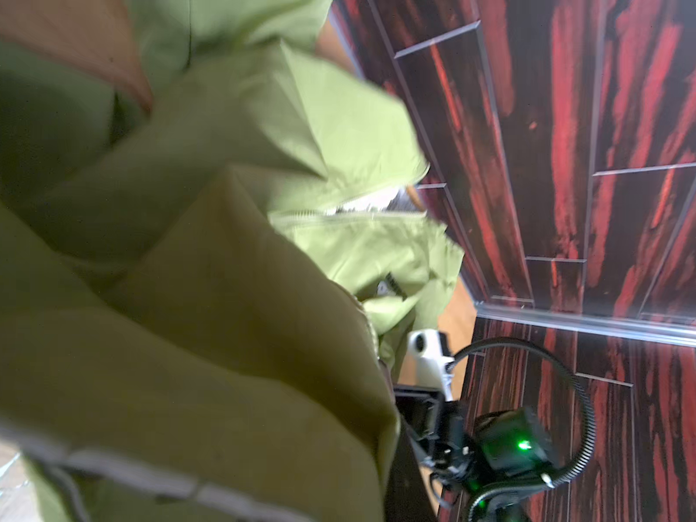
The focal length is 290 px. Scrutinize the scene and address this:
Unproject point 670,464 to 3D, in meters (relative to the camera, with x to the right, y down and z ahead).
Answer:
(0.661, 0.390, 0.524)

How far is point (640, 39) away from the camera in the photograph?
261 mm

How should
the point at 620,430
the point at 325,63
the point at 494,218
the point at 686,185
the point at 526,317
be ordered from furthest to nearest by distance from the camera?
the point at 526,317 > the point at 620,430 > the point at 494,218 > the point at 686,185 > the point at 325,63

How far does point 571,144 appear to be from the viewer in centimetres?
37.0

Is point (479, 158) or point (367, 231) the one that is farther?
point (479, 158)

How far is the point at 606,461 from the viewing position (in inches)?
22.85

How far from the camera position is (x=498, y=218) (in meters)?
0.544

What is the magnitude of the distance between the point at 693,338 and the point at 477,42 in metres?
0.793

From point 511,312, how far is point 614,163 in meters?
0.554

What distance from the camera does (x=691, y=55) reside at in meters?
0.252

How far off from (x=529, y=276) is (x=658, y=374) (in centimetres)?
35.4

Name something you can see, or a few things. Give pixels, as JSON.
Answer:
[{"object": "fabric", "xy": [173, 294]}, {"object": "zipper teeth", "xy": [339, 215]}]

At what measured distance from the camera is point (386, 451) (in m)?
0.074

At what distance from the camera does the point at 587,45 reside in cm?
28.3

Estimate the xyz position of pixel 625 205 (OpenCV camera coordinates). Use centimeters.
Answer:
(42.1, -8.0, 40.5)

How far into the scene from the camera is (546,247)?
0.557m

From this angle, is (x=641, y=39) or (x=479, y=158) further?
(x=479, y=158)

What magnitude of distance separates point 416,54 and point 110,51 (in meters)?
0.313
